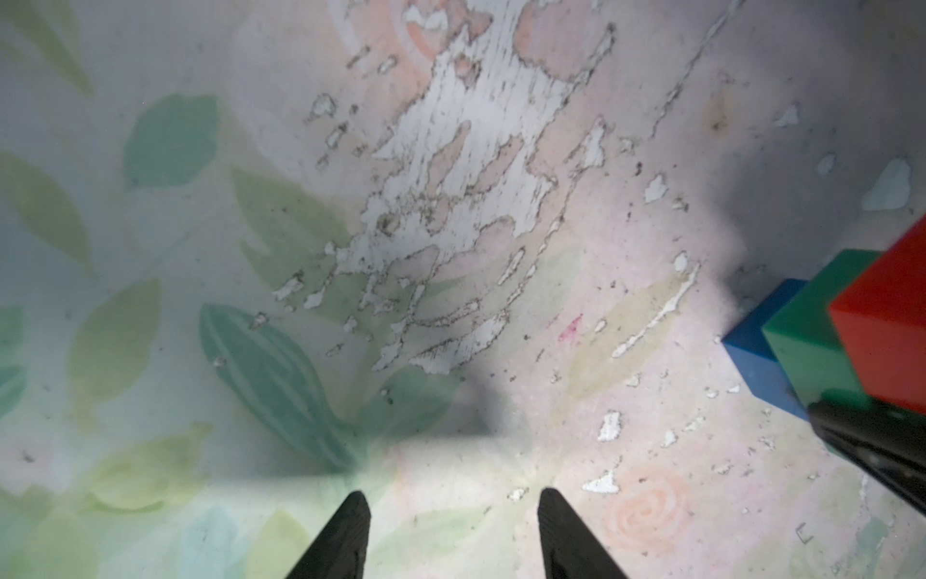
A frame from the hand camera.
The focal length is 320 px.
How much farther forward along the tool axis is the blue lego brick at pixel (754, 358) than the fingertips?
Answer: About 2.9 centimetres along the axis.
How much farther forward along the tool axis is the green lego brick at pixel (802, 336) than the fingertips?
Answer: About 1.4 centimetres along the axis.
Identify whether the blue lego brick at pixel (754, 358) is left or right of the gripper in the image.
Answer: The blue lego brick at pixel (754, 358)? right.
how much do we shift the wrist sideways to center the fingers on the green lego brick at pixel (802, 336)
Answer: Looks like 9.6 centimetres to the right.
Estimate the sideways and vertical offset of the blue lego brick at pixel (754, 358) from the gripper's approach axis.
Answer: Move 10.3 centimetres to the right and 2.4 centimetres up.
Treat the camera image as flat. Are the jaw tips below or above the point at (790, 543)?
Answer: The jaw tips appear above the point at (790, 543) in the camera image.
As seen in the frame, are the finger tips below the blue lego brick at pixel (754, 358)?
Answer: Yes.
